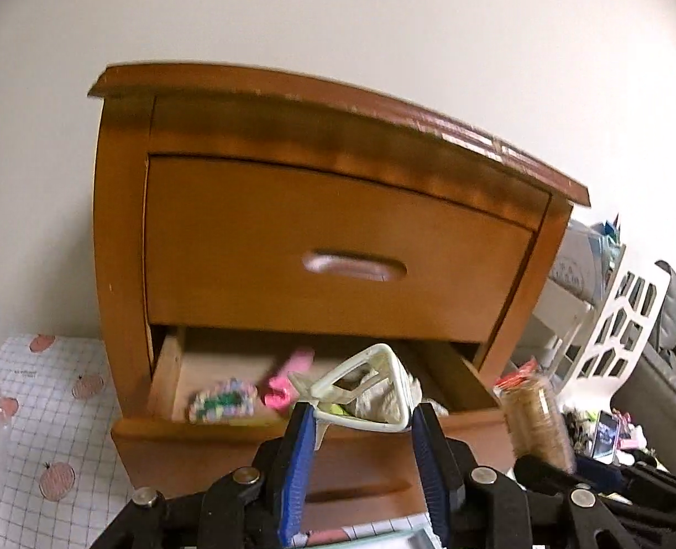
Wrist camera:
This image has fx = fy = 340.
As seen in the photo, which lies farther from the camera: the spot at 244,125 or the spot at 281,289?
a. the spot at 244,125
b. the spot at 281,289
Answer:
b
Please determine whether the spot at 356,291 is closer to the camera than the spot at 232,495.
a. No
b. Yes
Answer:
a
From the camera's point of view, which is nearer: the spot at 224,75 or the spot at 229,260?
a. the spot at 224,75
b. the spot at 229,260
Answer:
a
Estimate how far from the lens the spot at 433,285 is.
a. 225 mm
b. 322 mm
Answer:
b
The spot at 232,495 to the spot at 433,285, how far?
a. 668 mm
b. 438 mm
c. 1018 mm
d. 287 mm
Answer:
d
